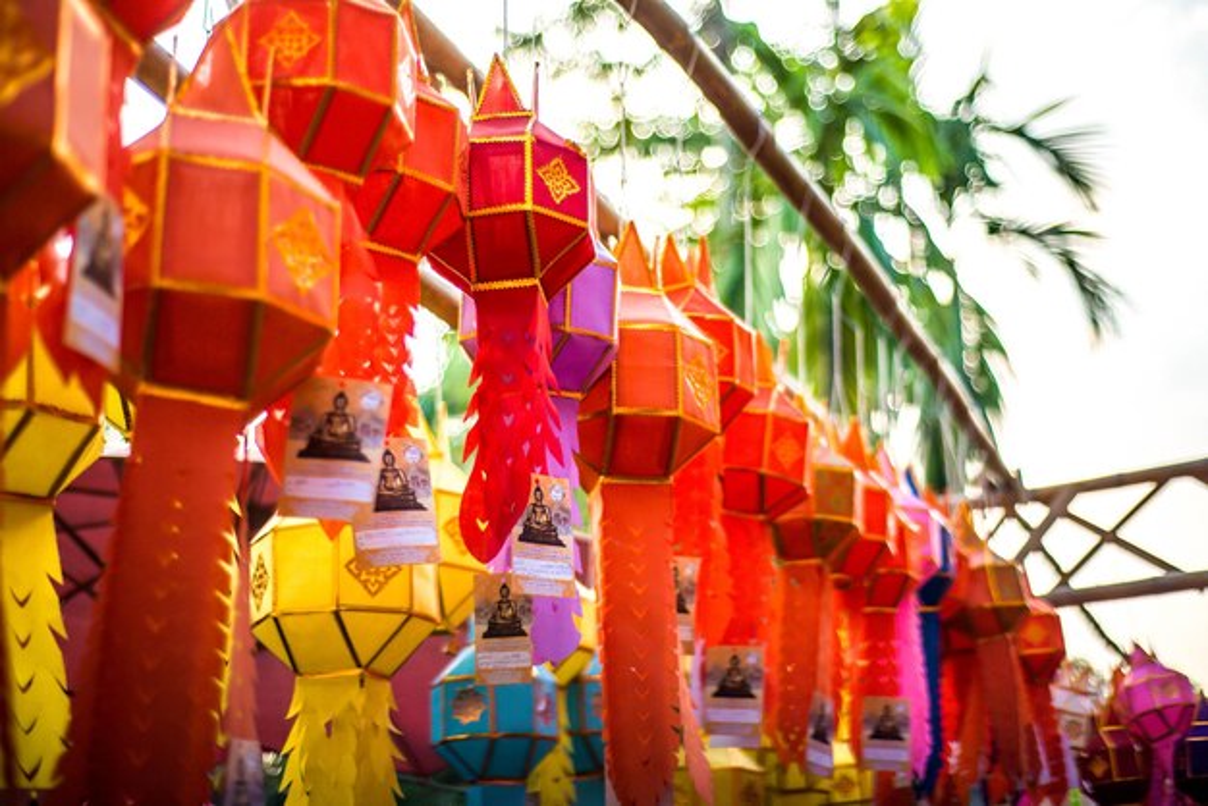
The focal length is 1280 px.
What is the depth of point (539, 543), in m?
1.778
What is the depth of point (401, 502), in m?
1.593
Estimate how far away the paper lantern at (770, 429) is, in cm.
245.7
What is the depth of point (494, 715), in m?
2.695
